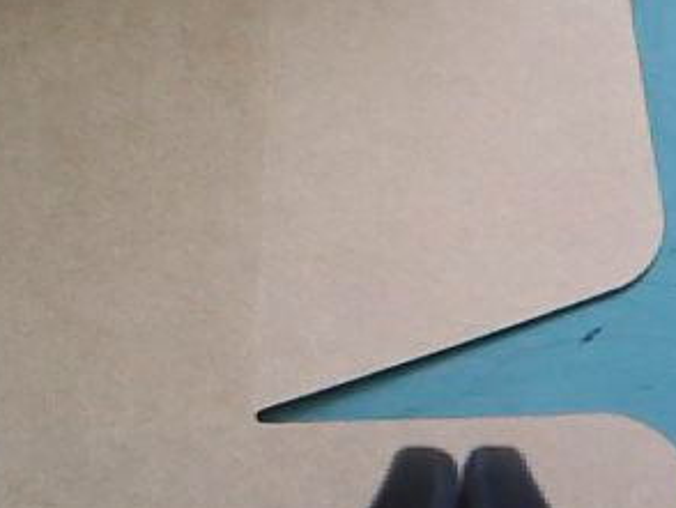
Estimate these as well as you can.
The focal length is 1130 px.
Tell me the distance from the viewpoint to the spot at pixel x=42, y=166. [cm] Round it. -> I'd say 29 cm.
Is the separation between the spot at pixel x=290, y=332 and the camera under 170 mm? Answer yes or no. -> no
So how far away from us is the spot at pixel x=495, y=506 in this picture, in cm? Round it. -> It's about 10 cm away.
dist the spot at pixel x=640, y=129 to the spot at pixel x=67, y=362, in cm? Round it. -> Around 15 cm.
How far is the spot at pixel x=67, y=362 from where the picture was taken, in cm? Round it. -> The depth is 27 cm.
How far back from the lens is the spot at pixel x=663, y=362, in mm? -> Around 256 mm.
